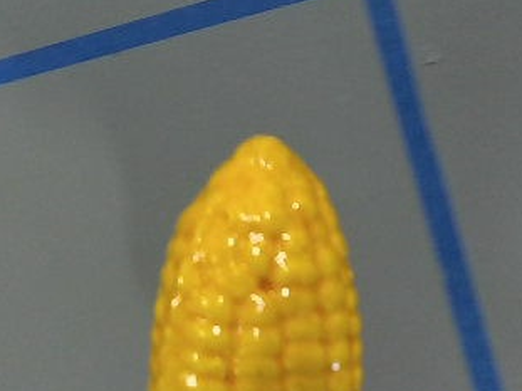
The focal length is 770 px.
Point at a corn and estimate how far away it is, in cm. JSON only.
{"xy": [255, 361], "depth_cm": 13.8}
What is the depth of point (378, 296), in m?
0.289
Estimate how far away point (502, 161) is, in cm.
27.4
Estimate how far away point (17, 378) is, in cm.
33.0
